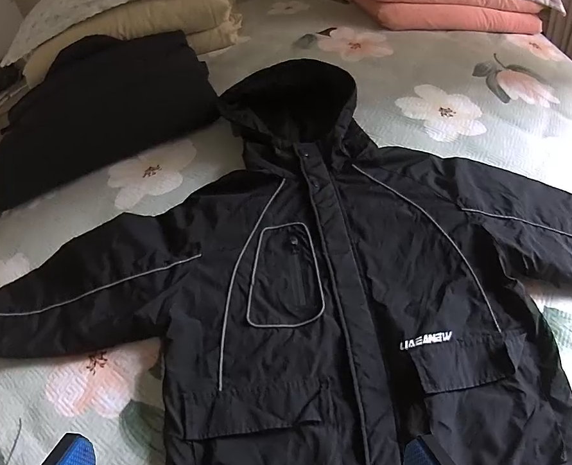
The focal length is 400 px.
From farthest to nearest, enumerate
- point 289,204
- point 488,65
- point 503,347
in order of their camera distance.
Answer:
point 488,65, point 289,204, point 503,347

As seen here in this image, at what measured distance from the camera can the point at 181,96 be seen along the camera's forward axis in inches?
31.38

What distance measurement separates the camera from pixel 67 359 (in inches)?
22.24

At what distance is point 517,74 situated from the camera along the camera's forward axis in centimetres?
89.0

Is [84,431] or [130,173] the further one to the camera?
[130,173]

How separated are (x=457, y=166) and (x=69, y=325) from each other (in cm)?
72.2

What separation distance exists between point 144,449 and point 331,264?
0.39 metres

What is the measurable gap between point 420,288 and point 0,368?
0.74m

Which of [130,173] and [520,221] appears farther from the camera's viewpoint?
[130,173]

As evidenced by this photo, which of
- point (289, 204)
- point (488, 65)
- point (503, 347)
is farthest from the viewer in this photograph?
point (488, 65)

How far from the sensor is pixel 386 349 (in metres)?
0.50

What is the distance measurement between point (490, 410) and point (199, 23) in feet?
3.59

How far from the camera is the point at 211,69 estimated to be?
985 mm

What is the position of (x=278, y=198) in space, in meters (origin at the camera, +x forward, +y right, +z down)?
(0.666, -0.012, -0.058)

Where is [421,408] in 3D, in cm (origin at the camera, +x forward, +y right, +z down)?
(43.5, 17.4, 20.9)

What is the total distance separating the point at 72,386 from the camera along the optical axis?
536mm

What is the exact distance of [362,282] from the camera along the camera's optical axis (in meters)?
0.56

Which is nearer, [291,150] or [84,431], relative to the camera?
[84,431]

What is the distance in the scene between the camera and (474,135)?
0.74 m

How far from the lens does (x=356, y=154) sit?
698 millimetres

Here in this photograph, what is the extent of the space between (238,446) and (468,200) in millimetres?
517

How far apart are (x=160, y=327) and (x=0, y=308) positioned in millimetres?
374

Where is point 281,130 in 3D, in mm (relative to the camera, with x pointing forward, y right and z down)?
(748, -6, -200)
